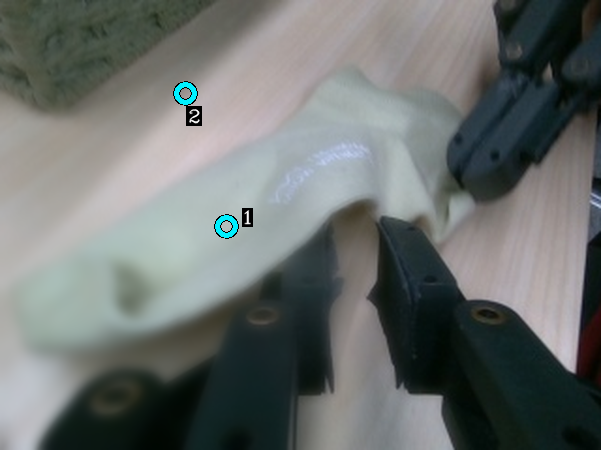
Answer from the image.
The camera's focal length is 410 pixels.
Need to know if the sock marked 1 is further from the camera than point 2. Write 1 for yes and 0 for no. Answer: 0
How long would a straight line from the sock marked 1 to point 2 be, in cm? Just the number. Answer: 8
